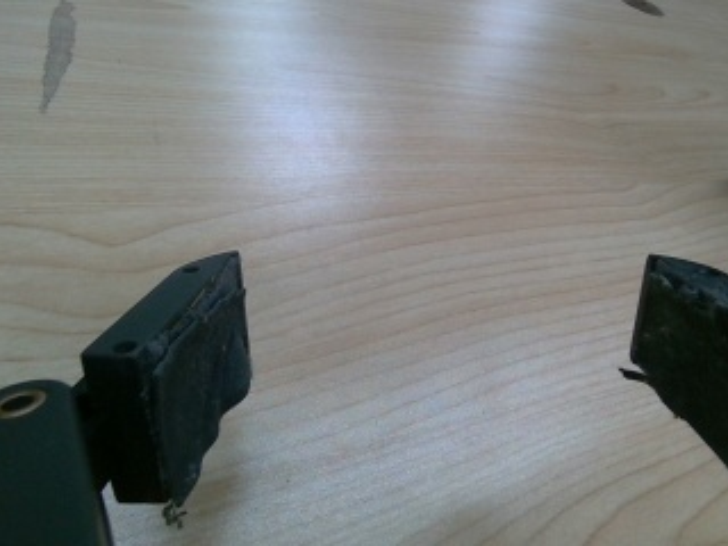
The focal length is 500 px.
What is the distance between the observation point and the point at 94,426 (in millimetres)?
66

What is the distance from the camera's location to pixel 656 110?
293 mm

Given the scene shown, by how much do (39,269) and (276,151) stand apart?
0.086m

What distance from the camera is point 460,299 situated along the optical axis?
6.11 inches

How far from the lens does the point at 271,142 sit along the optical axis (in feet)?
0.615

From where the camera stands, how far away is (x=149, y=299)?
7.7 centimetres

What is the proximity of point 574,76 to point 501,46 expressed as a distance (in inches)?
1.93

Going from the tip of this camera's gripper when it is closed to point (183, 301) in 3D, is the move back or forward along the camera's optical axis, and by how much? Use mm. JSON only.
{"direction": "back", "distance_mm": 36}

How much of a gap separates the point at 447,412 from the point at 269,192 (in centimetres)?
9.3

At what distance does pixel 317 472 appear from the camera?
0.365 ft

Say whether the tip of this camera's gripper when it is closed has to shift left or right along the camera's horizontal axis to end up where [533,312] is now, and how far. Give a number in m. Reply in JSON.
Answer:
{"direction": "right", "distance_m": 0.039}

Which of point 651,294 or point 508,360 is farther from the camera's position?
point 508,360

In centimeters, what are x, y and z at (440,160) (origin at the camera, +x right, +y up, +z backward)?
(3.2, 4.7, -20.5)

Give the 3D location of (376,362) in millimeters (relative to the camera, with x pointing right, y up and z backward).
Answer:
(4, -24, -133)

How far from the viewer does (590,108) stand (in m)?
0.274

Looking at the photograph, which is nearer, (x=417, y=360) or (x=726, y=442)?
(x=726, y=442)

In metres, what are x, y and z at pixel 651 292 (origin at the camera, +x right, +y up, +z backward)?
(0.053, -0.004, -0.087)

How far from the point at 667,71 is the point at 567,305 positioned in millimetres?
287

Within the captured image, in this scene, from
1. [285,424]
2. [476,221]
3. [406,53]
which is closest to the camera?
[285,424]

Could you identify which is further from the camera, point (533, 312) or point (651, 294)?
point (533, 312)

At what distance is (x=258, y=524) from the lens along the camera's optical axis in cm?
10.2

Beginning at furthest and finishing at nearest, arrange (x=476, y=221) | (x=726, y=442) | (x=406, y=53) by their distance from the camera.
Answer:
(x=406, y=53) → (x=476, y=221) → (x=726, y=442)

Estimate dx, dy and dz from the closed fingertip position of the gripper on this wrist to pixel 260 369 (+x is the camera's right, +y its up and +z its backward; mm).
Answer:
(-42, -22, -15)

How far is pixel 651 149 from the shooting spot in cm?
25.7

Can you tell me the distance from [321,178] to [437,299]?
6.3 cm

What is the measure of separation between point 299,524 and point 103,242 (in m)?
0.093

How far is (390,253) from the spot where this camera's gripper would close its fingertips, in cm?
5.2
